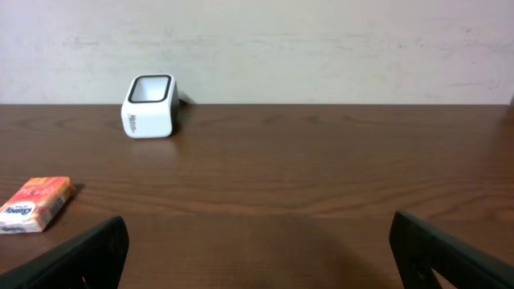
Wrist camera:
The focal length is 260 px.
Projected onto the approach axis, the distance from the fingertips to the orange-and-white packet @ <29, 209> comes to 6.3 inches.
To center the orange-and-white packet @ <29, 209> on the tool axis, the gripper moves 10.1 inches left and 4.7 inches down.
